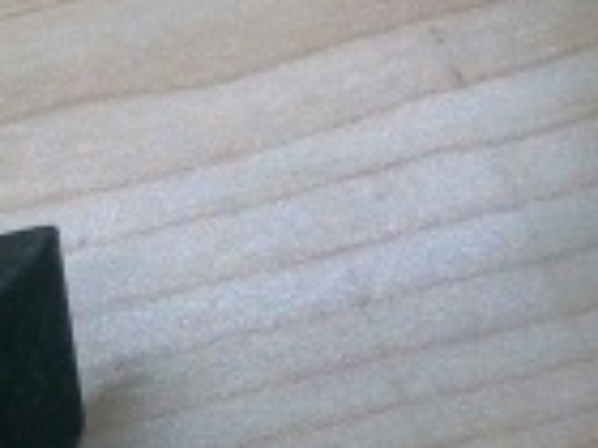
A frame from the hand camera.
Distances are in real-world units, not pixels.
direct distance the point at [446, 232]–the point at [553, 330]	17 mm
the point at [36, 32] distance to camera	129 mm
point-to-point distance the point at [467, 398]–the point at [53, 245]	46 mm
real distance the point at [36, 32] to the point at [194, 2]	21 mm
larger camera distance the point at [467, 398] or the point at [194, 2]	the point at [194, 2]
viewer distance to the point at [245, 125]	120 mm
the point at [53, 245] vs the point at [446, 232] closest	the point at [53, 245]
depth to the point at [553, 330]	103 mm
